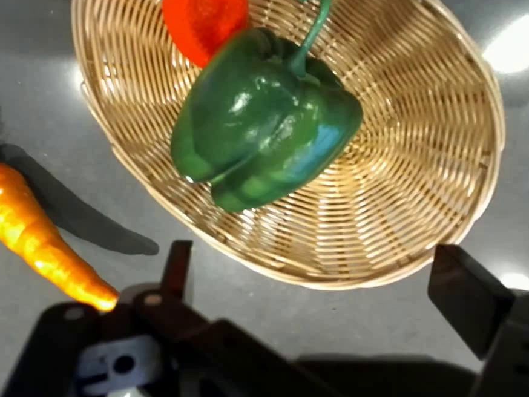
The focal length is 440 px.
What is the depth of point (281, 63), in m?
0.20
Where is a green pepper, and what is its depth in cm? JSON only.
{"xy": [269, 122], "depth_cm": 18.9}
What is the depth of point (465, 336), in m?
0.14
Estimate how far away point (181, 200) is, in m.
0.25
